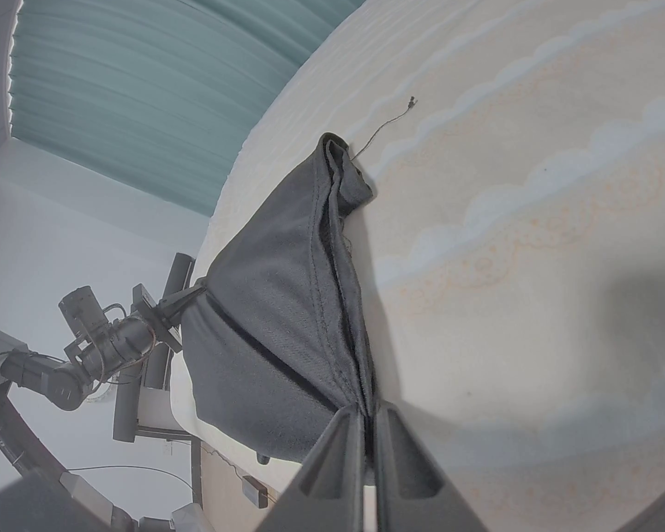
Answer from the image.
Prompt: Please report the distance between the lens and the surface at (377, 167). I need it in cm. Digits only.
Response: 14.1

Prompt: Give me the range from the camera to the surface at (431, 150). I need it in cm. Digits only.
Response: 11.0

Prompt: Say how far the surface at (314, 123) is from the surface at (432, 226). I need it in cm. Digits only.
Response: 27.3

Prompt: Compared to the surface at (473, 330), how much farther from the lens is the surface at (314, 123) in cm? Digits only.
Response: 22.9

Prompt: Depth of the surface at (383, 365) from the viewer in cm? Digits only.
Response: 8.7

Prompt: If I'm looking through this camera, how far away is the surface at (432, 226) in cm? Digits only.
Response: 9.4

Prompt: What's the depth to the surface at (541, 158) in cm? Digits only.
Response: 6.3

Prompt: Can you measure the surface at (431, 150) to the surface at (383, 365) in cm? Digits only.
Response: 10.6

